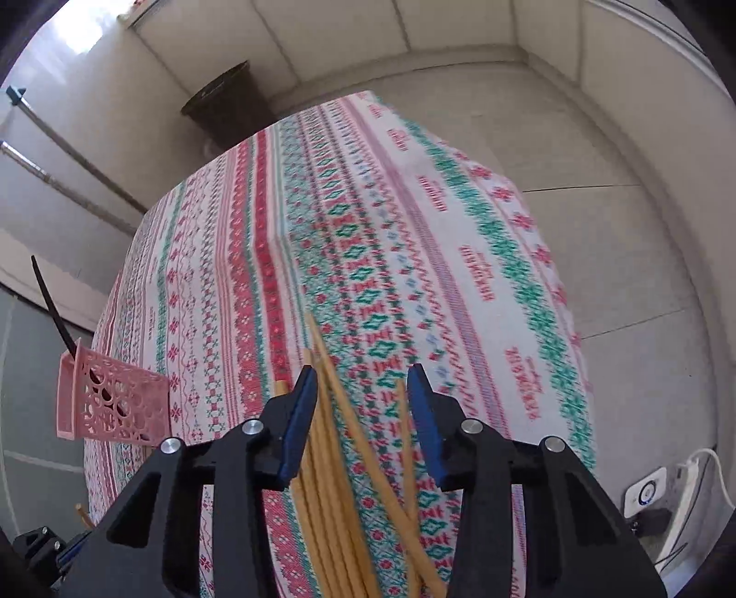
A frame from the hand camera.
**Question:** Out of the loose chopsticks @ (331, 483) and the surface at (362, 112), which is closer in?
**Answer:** The loose chopsticks @ (331, 483)

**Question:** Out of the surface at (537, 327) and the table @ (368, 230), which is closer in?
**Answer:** The surface at (537, 327)

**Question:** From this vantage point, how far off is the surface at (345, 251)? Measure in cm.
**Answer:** 19.6 cm

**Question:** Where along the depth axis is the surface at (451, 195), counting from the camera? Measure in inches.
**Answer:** 7.4 in

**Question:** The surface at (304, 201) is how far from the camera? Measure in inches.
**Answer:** 8.6 in

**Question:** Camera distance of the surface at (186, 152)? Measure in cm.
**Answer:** 72.4 cm

